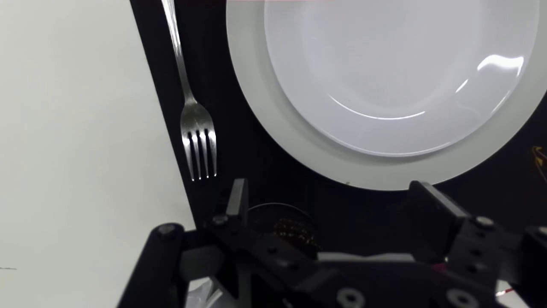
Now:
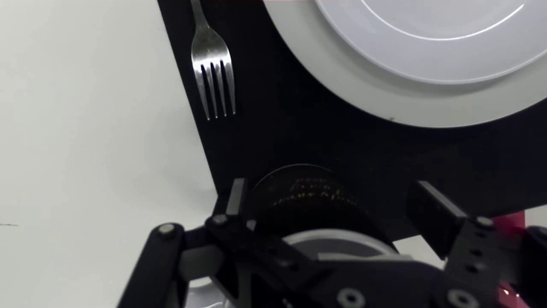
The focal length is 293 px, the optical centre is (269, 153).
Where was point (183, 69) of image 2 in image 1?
[173, 134]
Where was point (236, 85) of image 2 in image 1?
[218, 150]
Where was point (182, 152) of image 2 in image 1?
[169, 205]
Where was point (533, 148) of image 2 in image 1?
[470, 205]
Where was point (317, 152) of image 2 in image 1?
[287, 207]
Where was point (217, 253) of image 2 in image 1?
on the gripper
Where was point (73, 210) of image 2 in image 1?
[69, 256]
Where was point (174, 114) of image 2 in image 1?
[164, 173]
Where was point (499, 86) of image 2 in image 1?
[434, 158]
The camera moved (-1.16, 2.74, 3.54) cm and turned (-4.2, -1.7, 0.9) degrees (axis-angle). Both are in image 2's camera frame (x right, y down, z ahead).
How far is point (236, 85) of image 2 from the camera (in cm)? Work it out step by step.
In image 1: (218, 150)
Lens distortion: small
With the camera's turn undone = (218, 150) rotated by (4.2, 1.7, -0.9) degrees = (227, 129)
Parallax in y = 129 - 85 = 44 px
Pixels from centre = 129 - 153 = -24 px
Depth = (focal length * move down - pixels from centre * move ahead) / parallax = (293 * 2.74 - (-24) * 3.54) / 44 = (802.82 - (-84.96)) / 44 = 887.78 / 44 = 20.2 cm
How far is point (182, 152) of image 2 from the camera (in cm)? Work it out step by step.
In image 1: (169, 205)
Lens distortion: small
With the camera's turn undone = (169, 205) rotated by (4.2, 1.7, -0.9) degrees = (180, 184)
Parallax in y = 184 - 152 = 32 px
Pixels from centre = 184 - 153 = 31 px
Depth = (focal length * move down - pixels from centre * move ahead) / parallax = (293 * 2.74 - 31 * 3.54) / 32 = (802.82 - 109.74) / 32 = 693.08 / 32 = 21.7 cm
